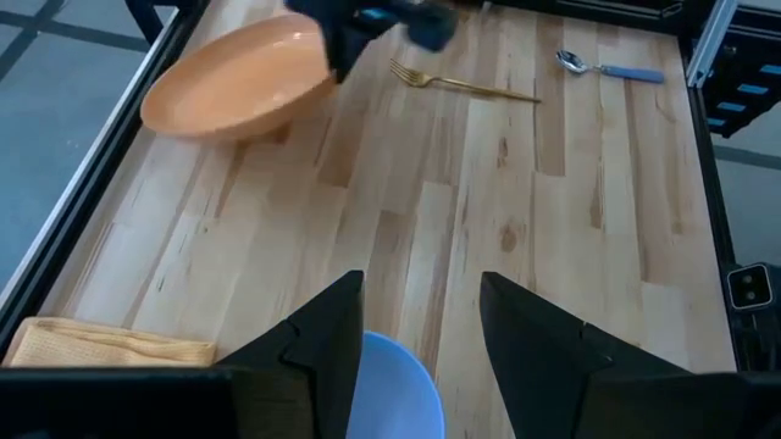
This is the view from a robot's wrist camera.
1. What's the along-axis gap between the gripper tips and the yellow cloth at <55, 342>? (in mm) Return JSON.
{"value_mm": 210}
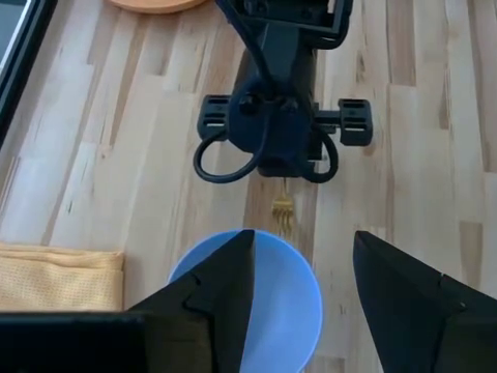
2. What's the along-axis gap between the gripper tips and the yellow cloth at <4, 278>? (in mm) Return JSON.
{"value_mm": 205}
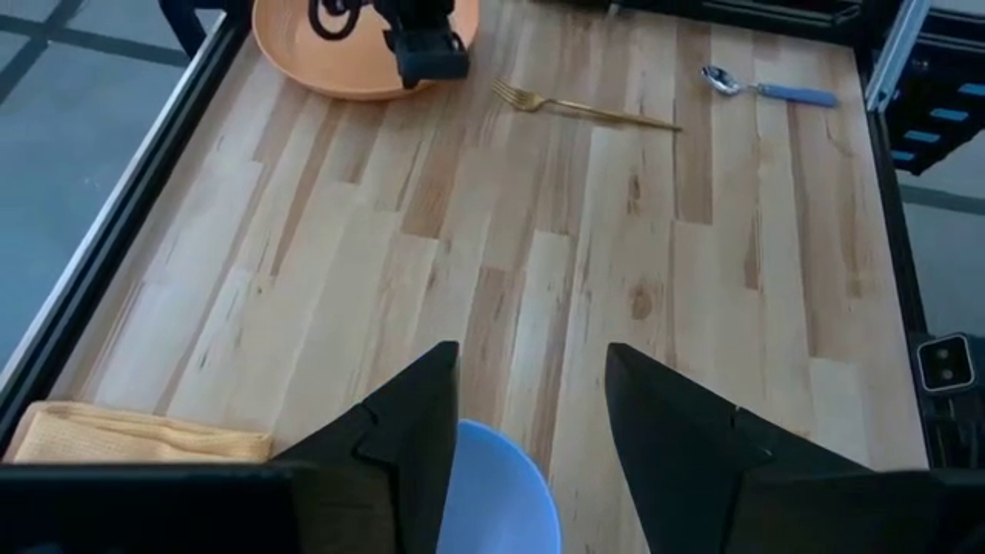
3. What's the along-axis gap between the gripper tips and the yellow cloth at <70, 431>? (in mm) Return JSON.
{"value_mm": 209}
